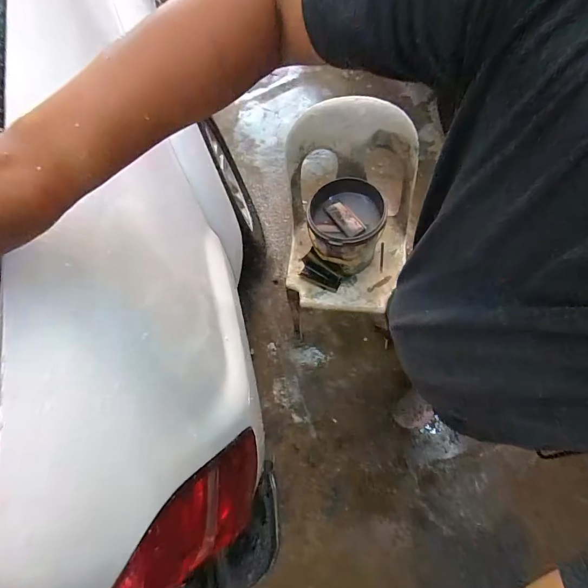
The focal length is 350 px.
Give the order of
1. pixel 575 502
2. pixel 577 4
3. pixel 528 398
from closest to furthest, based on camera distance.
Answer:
pixel 577 4, pixel 528 398, pixel 575 502

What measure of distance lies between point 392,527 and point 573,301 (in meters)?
1.345

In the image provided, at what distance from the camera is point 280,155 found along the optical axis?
2.039 m

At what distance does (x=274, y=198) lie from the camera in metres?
1.911

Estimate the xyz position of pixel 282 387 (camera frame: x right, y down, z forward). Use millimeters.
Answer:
(-52, 416, 1560)

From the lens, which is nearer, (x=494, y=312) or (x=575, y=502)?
(x=494, y=312)

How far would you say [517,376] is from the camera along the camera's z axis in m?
0.384

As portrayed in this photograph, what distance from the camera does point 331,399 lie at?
153.8 centimetres

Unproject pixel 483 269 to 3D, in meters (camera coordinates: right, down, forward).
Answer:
(0.212, -0.027, 0.392)

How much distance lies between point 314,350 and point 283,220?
0.710 m

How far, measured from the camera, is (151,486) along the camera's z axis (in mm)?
327

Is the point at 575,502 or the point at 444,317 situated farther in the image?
the point at 575,502

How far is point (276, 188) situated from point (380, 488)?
5.005 feet

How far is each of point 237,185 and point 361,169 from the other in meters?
0.700

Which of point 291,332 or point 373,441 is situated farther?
point 291,332

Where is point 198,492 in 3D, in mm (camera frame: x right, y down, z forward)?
(-121, 254, 447)

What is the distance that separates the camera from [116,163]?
27.5cm

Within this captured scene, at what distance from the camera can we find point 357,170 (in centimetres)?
120.9

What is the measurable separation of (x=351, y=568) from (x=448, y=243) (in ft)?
4.677

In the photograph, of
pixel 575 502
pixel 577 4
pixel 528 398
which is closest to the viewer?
pixel 577 4

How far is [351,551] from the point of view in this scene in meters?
1.340

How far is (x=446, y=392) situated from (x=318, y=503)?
1.224 m

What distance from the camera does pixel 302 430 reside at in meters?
1.502
